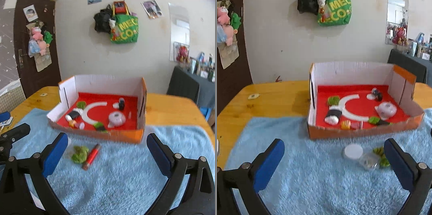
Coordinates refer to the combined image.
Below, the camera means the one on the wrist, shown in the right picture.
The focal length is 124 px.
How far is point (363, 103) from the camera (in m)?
0.37
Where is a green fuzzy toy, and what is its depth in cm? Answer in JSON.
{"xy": [382, 158], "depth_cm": 19.6}
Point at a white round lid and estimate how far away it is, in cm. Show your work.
Position in the image: (353, 151)
Edges: (343, 151), (363, 151)
Apparent span = 363 − 343 = 20 px
Actual span ≈ 3.7 cm
Depth = focal length × actual span ÷ apparent span = 124 × 3.7 ÷ 20 = 22.9 cm
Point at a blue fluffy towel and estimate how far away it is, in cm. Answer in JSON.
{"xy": [323, 186], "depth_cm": 17.0}
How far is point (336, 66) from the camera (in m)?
0.38
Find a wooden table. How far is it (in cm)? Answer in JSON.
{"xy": [269, 97], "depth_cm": 41.0}
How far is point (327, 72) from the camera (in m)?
0.38
